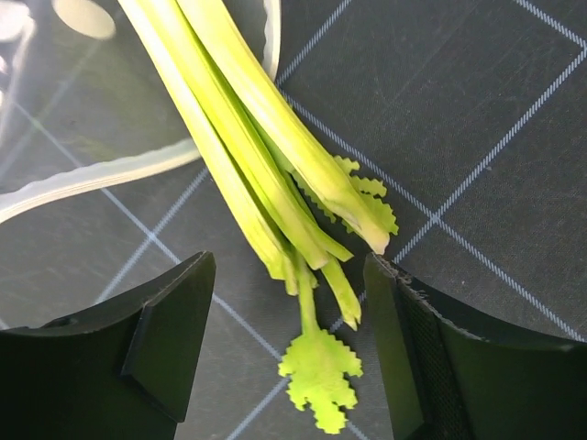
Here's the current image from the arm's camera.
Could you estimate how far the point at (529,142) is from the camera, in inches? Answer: 6.8
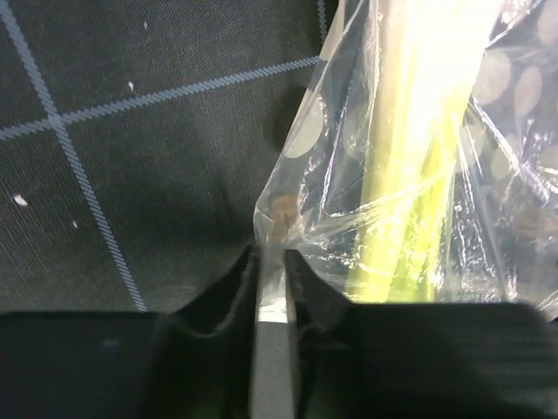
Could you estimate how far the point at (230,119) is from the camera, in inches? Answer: 5.2
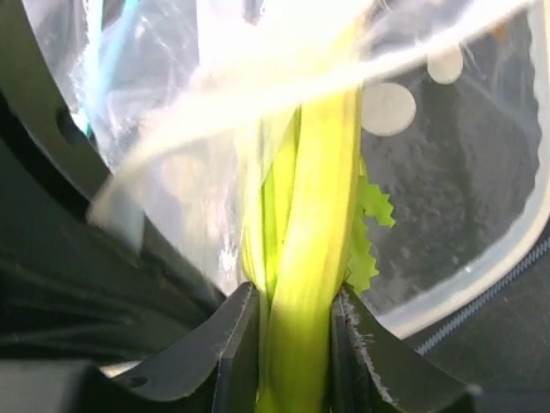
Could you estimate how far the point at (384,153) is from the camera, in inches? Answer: 9.8
